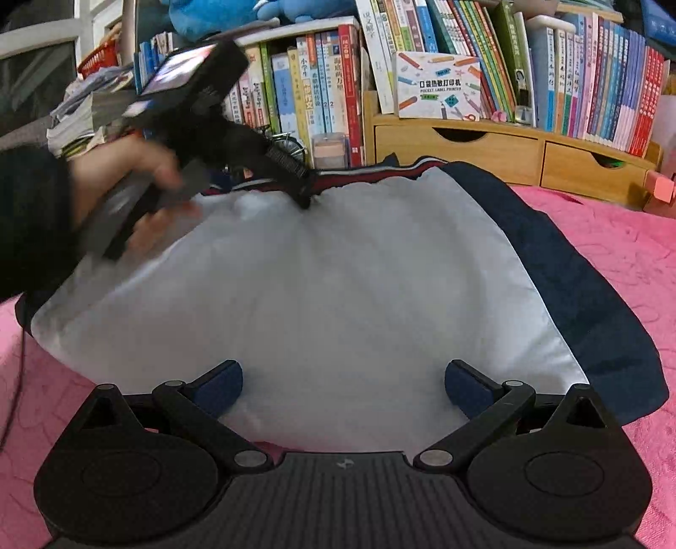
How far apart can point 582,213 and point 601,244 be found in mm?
82

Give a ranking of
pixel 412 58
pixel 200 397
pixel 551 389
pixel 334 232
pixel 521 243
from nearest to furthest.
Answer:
pixel 200 397, pixel 551 389, pixel 521 243, pixel 334 232, pixel 412 58

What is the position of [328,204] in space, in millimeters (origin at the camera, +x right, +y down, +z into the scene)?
(-12, -65, 231)

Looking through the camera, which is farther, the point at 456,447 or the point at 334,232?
the point at 334,232

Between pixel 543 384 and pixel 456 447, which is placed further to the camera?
pixel 543 384

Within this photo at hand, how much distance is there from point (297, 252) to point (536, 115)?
405mm

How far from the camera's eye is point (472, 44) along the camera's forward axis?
1.061ft

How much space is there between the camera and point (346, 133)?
405mm

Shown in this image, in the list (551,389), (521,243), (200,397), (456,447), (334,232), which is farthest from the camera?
(334,232)

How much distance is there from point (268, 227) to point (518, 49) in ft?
1.442

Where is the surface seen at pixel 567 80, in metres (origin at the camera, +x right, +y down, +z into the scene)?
(0.306, -0.291, 0.279)

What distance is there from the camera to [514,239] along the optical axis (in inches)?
6.88

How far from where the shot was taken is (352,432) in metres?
0.124

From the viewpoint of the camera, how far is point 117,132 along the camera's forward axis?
1.120 ft

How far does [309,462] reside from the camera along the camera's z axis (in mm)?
55

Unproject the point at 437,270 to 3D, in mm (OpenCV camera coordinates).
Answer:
(52, -12, 173)

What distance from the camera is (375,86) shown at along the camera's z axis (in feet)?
1.313

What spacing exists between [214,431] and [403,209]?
192 mm

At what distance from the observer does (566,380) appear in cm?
11.2

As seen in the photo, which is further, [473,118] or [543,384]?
[473,118]

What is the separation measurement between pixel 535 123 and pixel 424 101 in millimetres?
172

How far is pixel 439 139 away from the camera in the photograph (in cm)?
36.0

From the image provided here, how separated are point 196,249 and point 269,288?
0.071 meters
